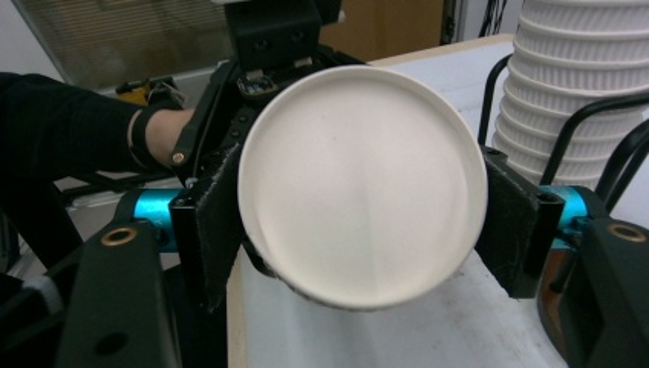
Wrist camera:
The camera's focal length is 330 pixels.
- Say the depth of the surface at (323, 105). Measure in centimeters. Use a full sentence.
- The camera sees the surface at (323, 105) at a depth of 8.6 cm.
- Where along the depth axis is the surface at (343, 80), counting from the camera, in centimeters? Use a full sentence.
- The camera sees the surface at (343, 80) at a depth of 8.7 cm.
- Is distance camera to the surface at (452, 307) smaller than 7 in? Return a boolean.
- False
